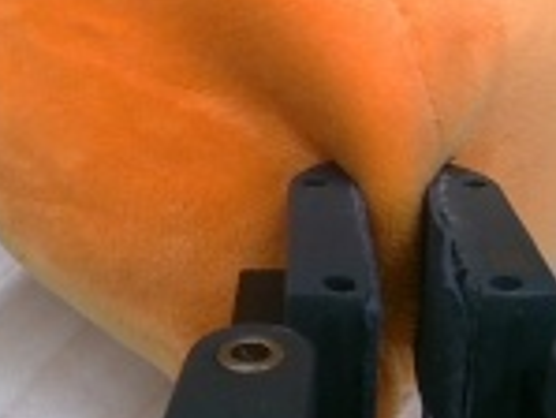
the spot at pixel (296, 281) depth:
7.9 cm
sensor-to-spot at pixel (341, 207) distance:
9.2 cm
the spot at pixel (292, 393) camera range:
6.6 cm
